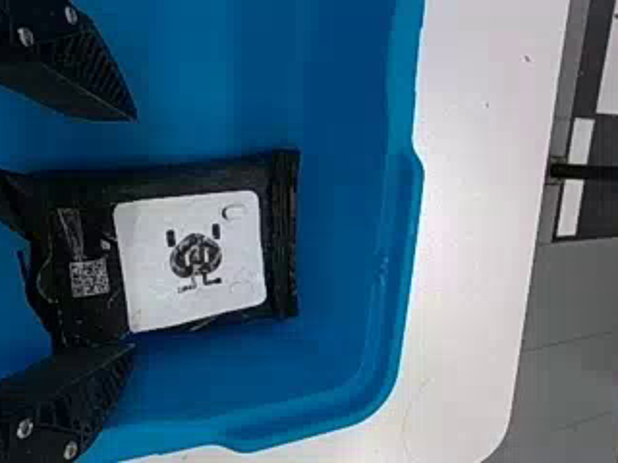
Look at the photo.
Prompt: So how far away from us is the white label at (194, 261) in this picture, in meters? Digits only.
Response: 0.182

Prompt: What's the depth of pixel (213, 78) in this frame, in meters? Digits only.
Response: 0.203

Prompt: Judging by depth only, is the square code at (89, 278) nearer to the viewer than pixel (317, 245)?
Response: Yes.

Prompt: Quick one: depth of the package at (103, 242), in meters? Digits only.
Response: 0.163

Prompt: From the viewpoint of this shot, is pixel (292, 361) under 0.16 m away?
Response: No.

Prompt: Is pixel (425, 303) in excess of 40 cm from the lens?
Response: No.

